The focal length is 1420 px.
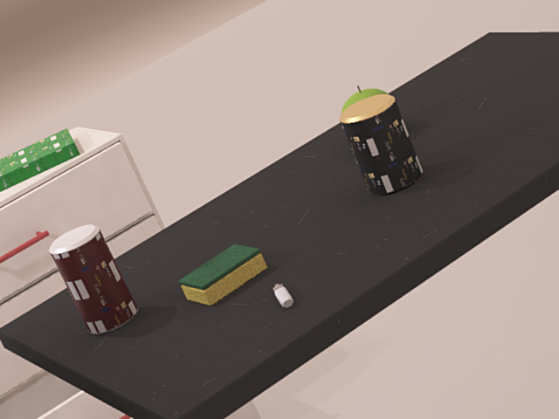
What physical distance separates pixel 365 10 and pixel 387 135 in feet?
14.03

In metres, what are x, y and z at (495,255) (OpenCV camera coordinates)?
(0.498, 0.106, 3.282)

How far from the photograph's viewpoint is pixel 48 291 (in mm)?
2767

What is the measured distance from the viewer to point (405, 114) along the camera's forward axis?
2.05m

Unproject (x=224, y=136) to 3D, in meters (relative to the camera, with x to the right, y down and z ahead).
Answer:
(-0.194, -0.259, 5.056)

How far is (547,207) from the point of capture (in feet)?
11.20

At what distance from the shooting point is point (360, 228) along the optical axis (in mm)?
1722

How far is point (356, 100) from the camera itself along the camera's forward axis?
6.413 feet

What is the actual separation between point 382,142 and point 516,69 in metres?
0.38

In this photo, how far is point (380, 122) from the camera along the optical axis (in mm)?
1748

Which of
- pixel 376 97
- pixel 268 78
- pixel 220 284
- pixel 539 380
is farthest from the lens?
pixel 268 78

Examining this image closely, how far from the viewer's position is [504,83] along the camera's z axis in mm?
2006

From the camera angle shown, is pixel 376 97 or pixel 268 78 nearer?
pixel 376 97

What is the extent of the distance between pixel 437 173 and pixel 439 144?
0.10 meters

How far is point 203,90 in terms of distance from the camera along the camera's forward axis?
5.80 m

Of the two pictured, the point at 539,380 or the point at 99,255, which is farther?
the point at 539,380

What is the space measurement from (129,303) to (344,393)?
1293mm
